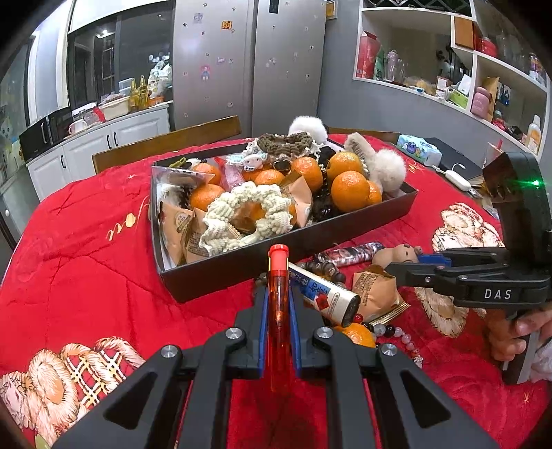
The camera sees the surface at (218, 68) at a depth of 31.9 inches.
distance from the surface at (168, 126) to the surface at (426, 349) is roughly 65.6 inches
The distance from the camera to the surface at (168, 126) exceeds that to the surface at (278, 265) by 43.2 inches.
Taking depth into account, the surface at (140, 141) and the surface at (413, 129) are 43.9 inches apart.
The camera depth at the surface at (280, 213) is 6.0 inches.
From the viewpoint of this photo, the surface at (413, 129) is 29.5 inches away.
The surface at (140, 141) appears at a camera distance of 19.6 inches.
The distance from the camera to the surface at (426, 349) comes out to 4.8 inches.
